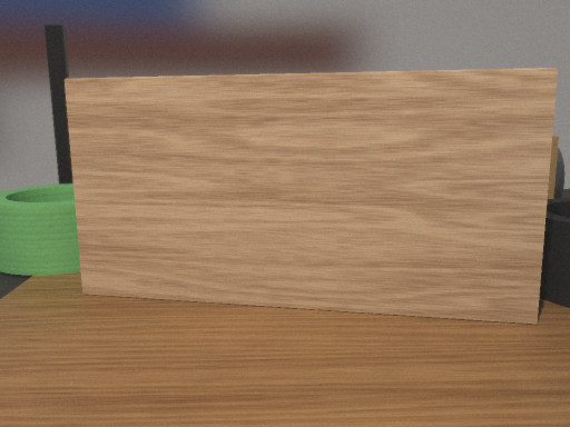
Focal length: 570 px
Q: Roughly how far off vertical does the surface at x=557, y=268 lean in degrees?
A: 0
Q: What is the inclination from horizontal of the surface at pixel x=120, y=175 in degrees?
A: 90
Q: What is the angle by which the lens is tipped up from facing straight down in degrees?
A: 79
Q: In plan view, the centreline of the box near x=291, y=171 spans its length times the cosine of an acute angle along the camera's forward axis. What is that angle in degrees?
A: 78
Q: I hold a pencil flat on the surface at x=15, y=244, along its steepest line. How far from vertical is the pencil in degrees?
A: 0
